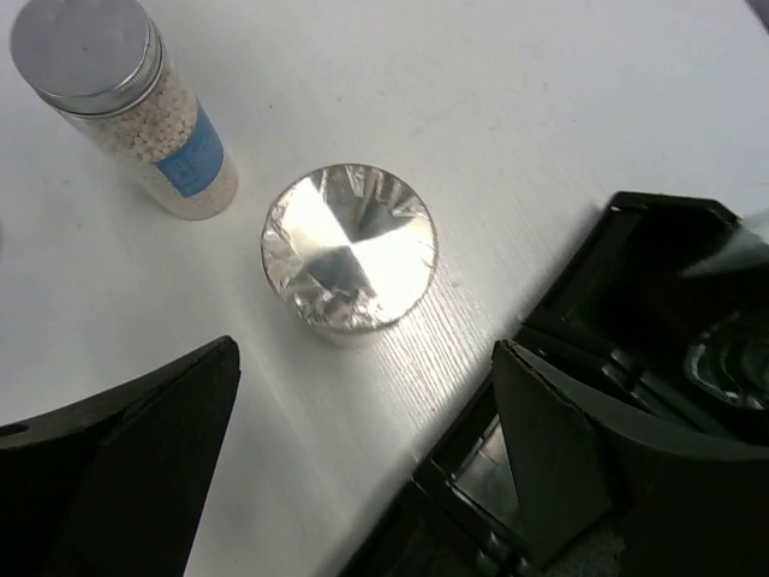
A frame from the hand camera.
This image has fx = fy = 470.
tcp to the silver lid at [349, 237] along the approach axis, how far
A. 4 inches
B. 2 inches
B.
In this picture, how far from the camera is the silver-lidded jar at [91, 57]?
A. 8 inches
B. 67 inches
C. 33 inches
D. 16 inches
A.
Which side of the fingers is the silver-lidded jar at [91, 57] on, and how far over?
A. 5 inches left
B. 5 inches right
A.
